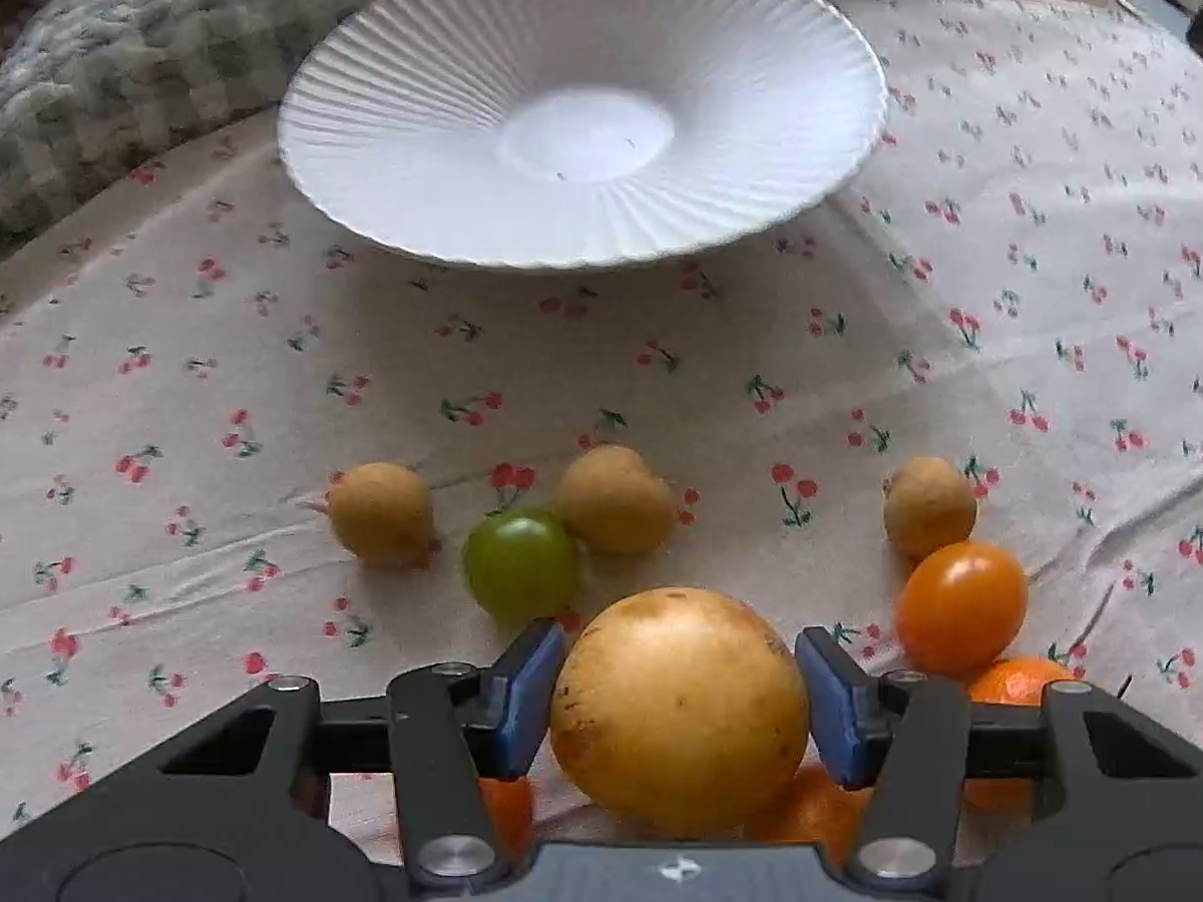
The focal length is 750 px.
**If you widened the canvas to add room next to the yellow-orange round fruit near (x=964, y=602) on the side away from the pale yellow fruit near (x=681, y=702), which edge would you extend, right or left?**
right

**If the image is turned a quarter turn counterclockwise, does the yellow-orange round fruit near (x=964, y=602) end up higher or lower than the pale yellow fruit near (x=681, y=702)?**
higher

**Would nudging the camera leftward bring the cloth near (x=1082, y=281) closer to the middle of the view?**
no

